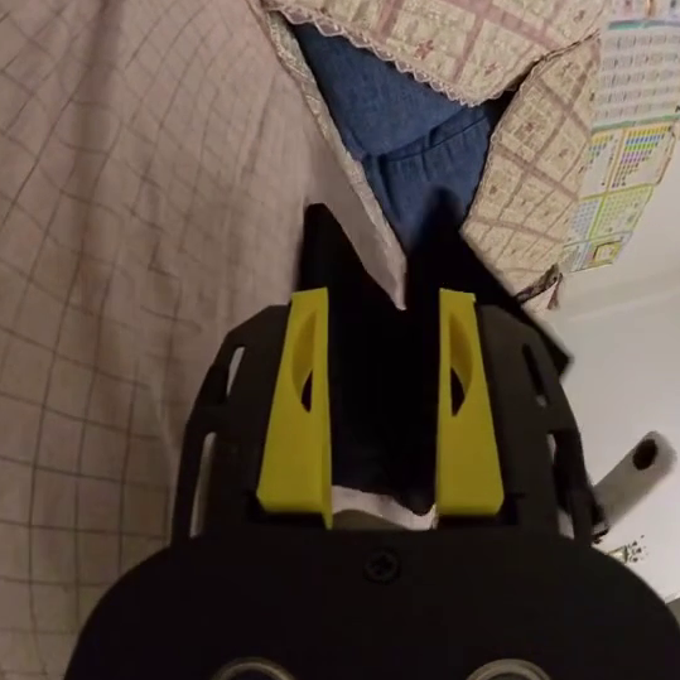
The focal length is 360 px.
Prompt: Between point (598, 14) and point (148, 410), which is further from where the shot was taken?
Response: point (598, 14)

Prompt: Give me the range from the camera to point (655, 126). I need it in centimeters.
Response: ~158.4 cm

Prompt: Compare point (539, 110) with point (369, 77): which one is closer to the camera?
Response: point (369, 77)

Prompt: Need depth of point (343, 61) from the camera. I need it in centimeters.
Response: ~76.7 cm

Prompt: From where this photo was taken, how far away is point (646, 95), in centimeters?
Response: ~141.0 cm

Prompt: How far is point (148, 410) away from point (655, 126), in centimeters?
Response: ~313.3 cm

